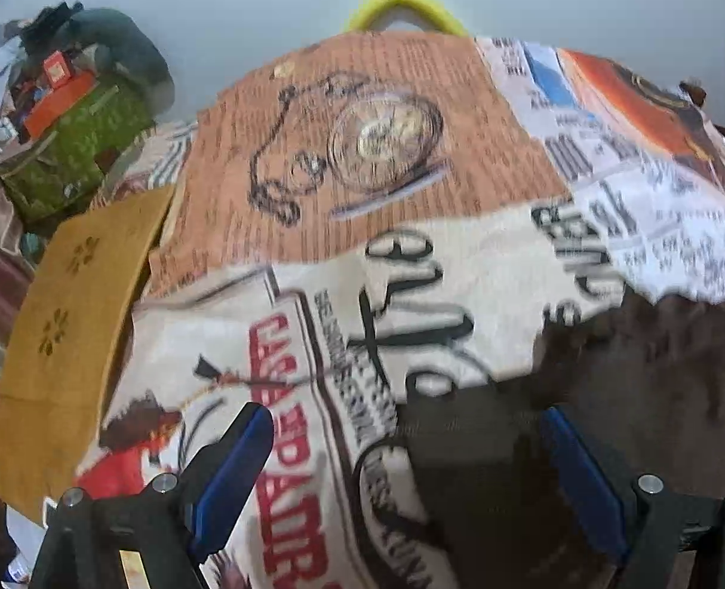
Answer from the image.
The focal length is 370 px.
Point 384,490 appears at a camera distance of 15.6 centimeters.
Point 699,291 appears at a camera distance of 17.1 centimeters.
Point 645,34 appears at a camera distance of 80.0 centimeters.
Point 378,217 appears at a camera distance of 33.4 centimeters.
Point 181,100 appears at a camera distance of 119.3 centimeters.
